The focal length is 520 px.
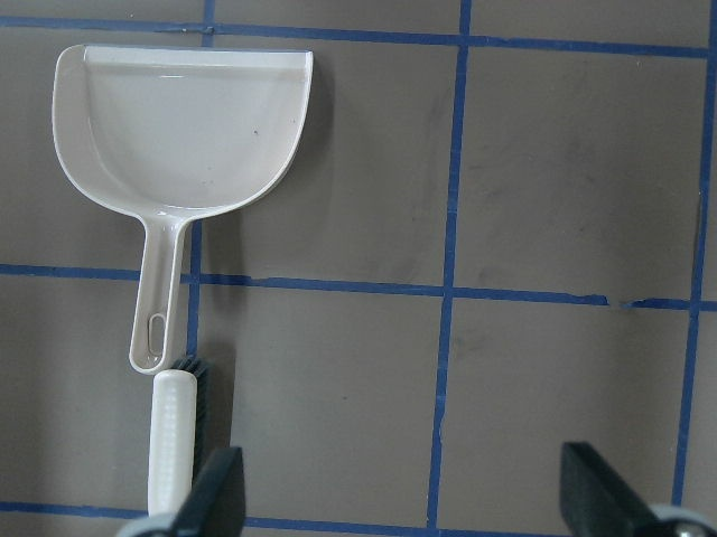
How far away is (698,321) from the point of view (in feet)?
1.624

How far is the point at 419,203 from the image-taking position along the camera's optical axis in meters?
0.494

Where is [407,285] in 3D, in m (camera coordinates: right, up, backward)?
(0.040, -0.020, -0.498)

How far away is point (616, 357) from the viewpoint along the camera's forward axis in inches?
19.59

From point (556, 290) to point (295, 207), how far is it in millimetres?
262

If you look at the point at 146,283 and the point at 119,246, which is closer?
the point at 146,283

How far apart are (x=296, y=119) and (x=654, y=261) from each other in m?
0.367

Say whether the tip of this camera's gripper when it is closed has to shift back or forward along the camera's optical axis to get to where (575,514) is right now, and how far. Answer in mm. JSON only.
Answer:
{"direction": "back", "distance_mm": 23}

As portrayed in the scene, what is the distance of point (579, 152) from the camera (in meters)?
0.490

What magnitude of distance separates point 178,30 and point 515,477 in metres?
0.537

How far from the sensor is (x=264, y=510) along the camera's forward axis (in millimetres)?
509

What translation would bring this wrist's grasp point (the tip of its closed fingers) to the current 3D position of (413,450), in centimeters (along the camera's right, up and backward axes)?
(3.7, -12.1, -34.4)

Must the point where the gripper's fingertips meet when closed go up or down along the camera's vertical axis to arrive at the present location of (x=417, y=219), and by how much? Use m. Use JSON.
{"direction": "up", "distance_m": 0.103}

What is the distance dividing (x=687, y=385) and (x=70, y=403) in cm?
60.2

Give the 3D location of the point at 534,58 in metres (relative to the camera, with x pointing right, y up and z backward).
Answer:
(0.160, 0.194, -0.486)

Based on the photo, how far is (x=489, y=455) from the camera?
50.3 centimetres

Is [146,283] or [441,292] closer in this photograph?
[146,283]

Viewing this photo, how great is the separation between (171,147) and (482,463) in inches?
16.84

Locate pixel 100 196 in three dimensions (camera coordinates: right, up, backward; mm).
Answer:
(-240, 62, -469)

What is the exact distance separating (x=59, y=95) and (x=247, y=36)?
183 mm

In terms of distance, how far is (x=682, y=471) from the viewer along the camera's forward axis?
50.1cm

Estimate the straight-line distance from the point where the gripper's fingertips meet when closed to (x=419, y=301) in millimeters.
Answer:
342

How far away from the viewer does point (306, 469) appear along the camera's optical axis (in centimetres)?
50.7

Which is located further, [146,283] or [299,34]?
[299,34]

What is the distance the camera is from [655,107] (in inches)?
19.16
